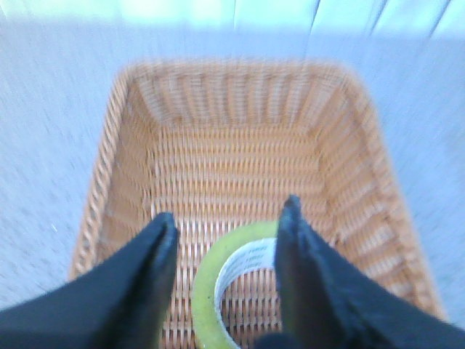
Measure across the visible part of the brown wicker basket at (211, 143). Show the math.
Real size ≈ 24.7 cm
Edges: (83, 216), (393, 178)
Size in the image = √((393 − 83)² + (216 − 178)²) = 312 px
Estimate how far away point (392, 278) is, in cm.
26.5
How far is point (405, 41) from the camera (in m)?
0.542
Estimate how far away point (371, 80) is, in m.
0.484
